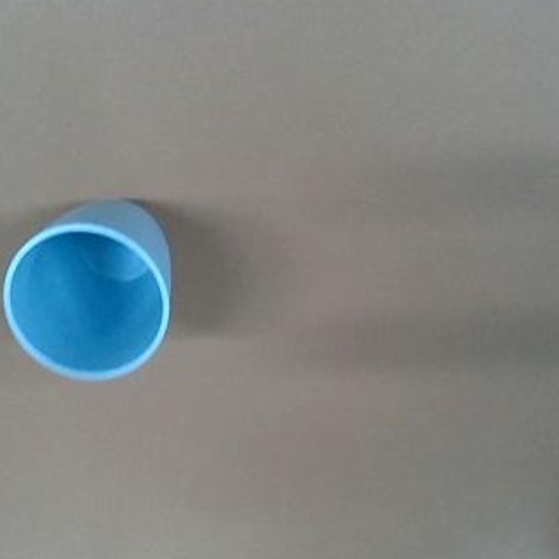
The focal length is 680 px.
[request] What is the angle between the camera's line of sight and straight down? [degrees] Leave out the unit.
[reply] 20
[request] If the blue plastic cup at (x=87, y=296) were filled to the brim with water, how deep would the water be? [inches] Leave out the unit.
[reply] 3.9
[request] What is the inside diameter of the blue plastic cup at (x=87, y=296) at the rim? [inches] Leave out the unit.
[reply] 2.9
